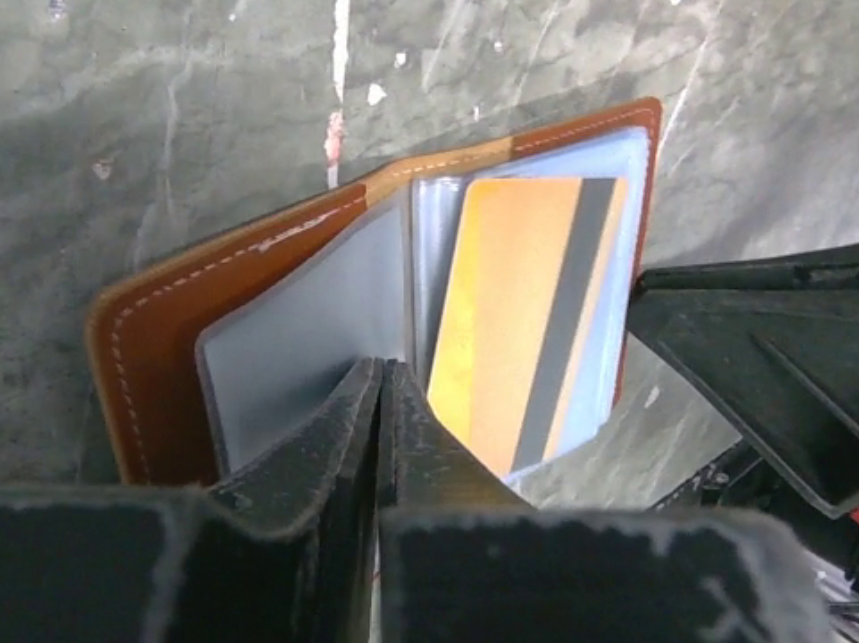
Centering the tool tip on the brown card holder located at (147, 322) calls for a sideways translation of 4.5 centimetres left.
